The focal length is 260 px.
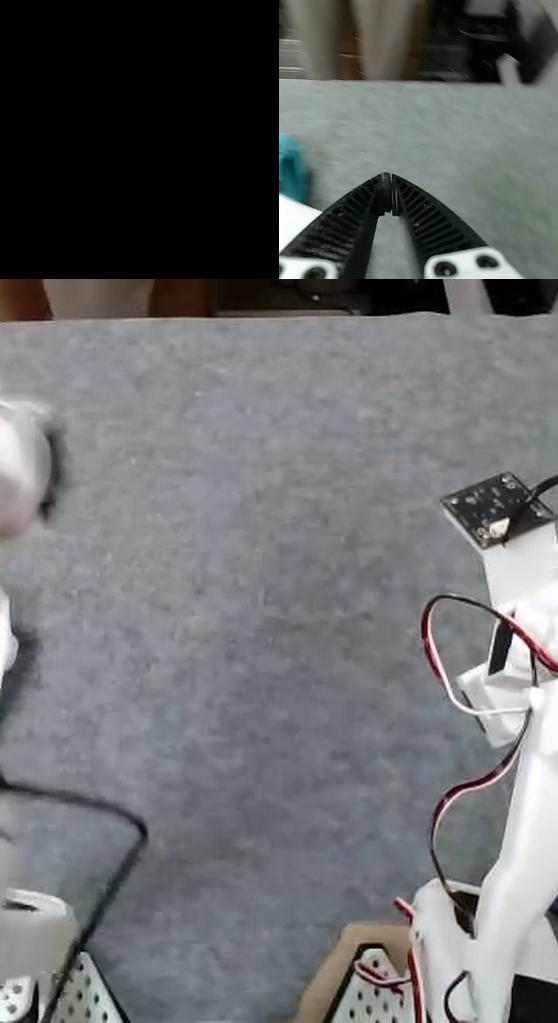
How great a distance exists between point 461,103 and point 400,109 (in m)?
0.116

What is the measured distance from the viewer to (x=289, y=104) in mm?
503

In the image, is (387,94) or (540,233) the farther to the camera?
(387,94)

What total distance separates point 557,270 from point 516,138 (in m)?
0.203

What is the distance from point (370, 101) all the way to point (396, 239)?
260 millimetres

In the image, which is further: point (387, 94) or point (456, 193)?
point (387, 94)

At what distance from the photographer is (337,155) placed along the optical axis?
443 mm

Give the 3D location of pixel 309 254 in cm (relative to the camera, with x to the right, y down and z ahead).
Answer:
(-3.3, 3.5, 7.9)

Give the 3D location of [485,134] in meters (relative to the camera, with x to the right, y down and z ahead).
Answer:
(0.116, -0.009, 0.468)

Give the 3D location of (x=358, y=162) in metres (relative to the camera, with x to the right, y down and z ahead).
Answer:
(-0.100, 0.038, 0.436)

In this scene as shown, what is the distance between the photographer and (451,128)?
0.475 meters

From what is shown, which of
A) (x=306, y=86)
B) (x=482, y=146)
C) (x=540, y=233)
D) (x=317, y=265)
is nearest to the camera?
(x=317, y=265)

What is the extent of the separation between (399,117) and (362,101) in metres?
0.083

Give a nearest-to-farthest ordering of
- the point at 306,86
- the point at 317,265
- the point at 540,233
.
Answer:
1. the point at 317,265
2. the point at 540,233
3. the point at 306,86

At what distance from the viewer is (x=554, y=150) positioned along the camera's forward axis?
454mm

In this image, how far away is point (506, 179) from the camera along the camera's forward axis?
0.425 metres

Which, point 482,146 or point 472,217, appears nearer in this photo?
point 472,217

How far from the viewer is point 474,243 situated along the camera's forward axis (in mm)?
86

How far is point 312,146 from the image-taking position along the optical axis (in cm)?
45.3

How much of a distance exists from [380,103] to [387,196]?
1.311 feet

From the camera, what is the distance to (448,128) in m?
0.475

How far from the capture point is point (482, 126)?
1.567 feet

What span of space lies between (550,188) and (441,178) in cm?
16.4
